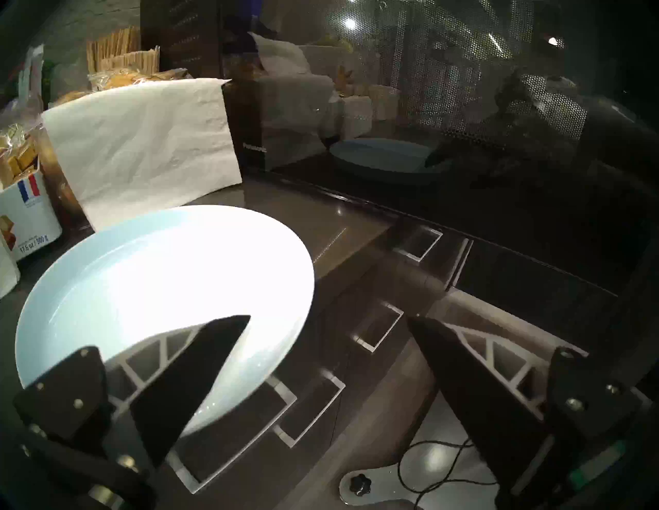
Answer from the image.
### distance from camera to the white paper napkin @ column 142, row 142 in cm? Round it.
20 cm

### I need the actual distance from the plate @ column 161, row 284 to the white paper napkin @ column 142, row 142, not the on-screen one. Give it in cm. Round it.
14 cm

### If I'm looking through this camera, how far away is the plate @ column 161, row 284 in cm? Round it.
16 cm

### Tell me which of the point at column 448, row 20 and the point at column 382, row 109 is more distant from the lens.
the point at column 382, row 109

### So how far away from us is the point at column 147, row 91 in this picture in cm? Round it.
18 cm

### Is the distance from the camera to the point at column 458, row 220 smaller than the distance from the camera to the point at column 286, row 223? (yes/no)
yes

